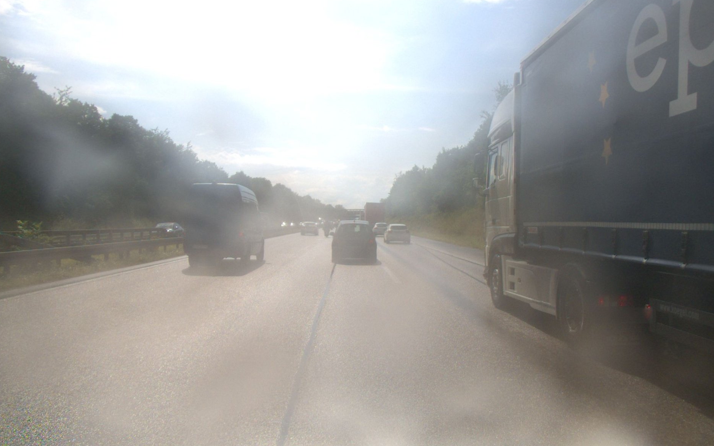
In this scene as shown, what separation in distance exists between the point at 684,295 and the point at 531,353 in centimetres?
186

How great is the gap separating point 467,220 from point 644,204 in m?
59.1

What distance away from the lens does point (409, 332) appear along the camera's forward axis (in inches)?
337

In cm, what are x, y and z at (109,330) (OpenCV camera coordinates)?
(-338, 140, 845)

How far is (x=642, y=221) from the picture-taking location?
5.95m

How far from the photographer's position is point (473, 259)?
2552 cm

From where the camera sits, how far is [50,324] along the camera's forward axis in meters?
8.83

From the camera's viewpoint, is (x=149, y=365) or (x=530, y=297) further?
(x=530, y=297)

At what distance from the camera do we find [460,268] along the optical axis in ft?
66.4

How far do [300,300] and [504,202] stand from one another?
422 centimetres

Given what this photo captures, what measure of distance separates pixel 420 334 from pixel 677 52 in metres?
4.60

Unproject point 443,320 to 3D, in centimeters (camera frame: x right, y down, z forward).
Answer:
(133, 144, 948)

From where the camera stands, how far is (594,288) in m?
7.37

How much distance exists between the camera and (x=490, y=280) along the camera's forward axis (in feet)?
38.9

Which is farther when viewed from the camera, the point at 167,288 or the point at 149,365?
the point at 167,288

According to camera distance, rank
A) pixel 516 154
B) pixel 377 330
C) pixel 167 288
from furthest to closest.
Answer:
1. pixel 167 288
2. pixel 516 154
3. pixel 377 330

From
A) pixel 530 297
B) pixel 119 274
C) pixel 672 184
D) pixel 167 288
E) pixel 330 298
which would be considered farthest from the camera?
pixel 119 274

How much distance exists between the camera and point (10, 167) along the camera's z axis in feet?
213

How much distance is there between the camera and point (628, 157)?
20.3ft

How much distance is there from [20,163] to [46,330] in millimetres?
67932

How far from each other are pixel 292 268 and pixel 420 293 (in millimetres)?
7280

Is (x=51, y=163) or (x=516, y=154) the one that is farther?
(x=51, y=163)

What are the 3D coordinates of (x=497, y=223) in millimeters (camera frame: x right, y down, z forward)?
(2678, 11, 11741)
